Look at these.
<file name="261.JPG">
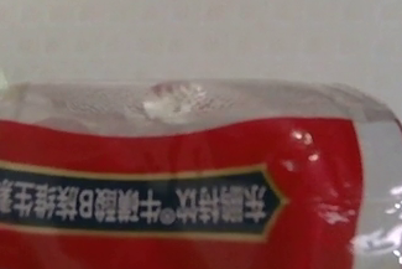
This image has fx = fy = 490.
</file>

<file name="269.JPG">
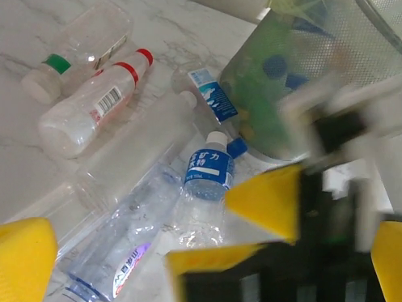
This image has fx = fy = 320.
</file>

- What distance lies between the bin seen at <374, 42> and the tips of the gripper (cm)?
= 30.5
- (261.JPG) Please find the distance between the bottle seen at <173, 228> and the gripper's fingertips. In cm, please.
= 4.2
